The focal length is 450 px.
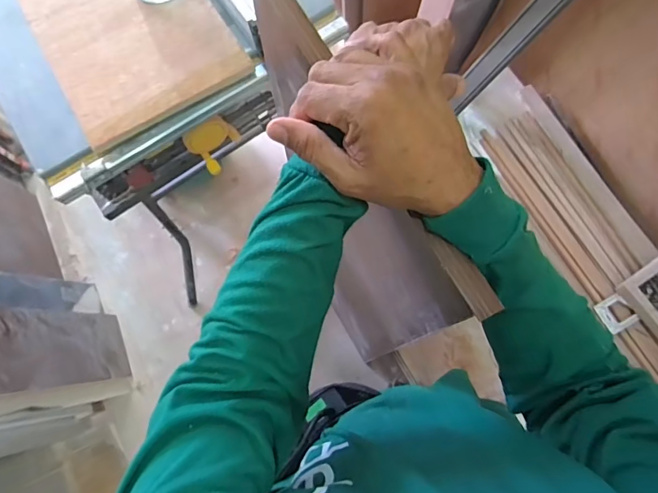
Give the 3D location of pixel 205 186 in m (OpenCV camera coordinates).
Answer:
(-0.443, -0.214, 1.623)

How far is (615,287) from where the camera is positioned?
881 mm

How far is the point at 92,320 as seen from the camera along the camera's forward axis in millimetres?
1444

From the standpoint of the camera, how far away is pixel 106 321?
1.50 meters

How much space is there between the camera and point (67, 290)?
147.4cm

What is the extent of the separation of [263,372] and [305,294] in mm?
72

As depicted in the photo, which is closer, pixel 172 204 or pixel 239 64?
pixel 239 64

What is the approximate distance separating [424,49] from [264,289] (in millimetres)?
229

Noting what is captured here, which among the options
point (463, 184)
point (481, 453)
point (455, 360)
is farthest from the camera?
point (455, 360)

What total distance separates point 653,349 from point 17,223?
1.82 meters

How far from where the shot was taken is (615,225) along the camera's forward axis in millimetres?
934

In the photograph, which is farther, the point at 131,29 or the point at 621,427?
the point at 131,29

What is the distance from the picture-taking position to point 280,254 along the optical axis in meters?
0.35

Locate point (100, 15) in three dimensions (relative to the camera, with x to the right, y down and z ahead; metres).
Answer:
(-0.409, -0.415, 0.820)

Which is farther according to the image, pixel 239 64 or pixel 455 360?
pixel 455 360

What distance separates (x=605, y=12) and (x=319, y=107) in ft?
2.79

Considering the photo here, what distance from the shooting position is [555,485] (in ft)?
0.94

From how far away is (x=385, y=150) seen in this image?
0.29 metres

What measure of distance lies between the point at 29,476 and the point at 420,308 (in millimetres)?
1657

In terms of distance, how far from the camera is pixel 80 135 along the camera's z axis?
0.79m

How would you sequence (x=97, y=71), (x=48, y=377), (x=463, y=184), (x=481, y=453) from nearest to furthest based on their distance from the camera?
(x=463, y=184)
(x=481, y=453)
(x=97, y=71)
(x=48, y=377)

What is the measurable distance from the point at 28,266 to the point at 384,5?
4.703 feet

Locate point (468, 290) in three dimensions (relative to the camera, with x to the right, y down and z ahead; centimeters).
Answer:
(10.5, 3.3, 33.4)
